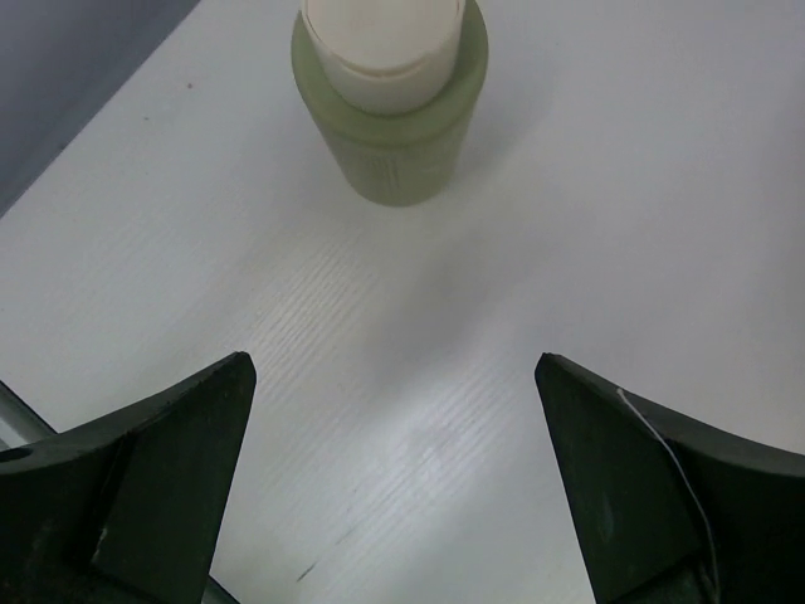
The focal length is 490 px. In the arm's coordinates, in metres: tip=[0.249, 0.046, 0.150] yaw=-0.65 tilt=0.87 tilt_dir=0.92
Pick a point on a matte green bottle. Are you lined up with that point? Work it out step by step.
Matte green bottle: at (388, 95)
Where the gripper would land, going straight down: (401, 340)
Offset right in the picture: about -0.004 m
Offset up in the picture: about 0.083 m
Picture right, in the arm's axes = (cos(yaw), sin(yaw)) = (cos(-0.65), sin(-0.65)) = (0.796, -0.605)
Picture up, in the arm's axes = (-sin(yaw), cos(yaw)) = (0.605, 0.796)
Move = offset right * picture right + offset up * picture up = -0.004 * (0.796, -0.605) + 0.083 * (0.605, 0.796) = (0.047, 0.068) m
New position = tip + move = (0.249, 0.046) + (0.047, 0.068) = (0.296, 0.114) m
Distance to move = sqrt(0.047^2 + 0.068^2) = 0.083 m
Lined up (within 0.02 m)? 0.083 >= 0.02, so no
